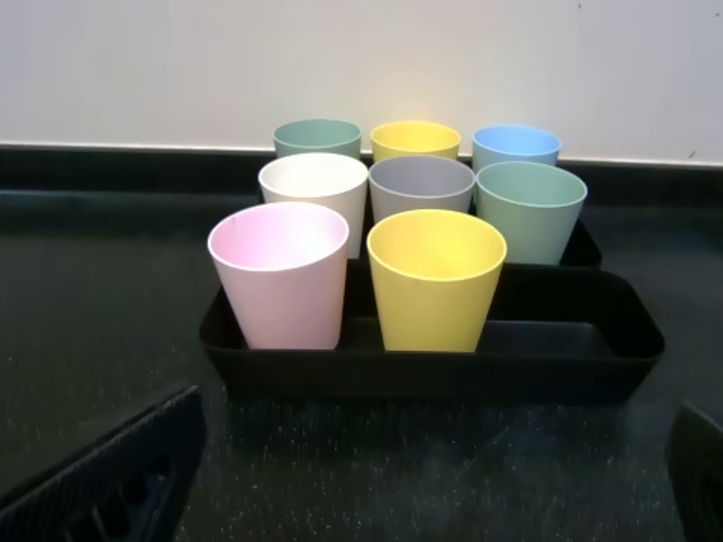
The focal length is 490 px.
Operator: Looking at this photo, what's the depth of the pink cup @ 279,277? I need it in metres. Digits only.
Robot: 0.245
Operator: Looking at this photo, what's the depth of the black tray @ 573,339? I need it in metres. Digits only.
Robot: 0.328
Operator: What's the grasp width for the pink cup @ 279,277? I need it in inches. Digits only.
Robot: 2.6
